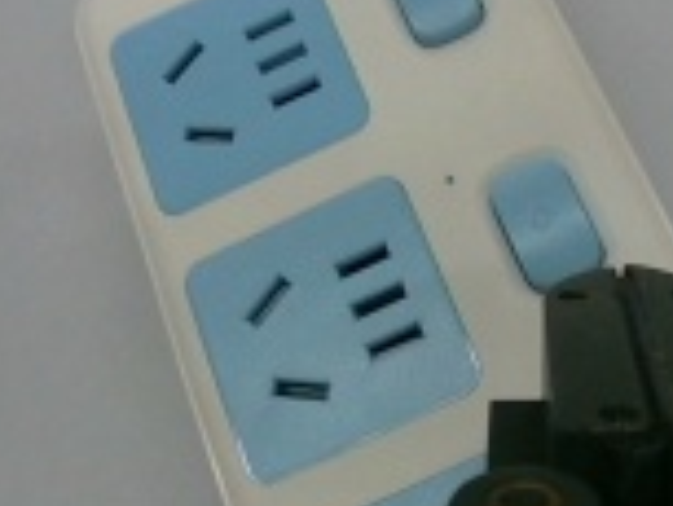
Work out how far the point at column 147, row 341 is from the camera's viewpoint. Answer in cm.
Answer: 17.5 centimetres, roughly.
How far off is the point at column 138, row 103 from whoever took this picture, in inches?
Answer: Somewhere near 6.1 inches.
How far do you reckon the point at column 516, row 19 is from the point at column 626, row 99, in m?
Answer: Roughly 0.033 metres in a straight line.
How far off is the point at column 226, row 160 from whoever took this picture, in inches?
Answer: 5.8 inches or so.
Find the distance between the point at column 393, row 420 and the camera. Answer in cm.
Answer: 12.6 centimetres, roughly.
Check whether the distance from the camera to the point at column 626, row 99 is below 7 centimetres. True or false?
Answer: false
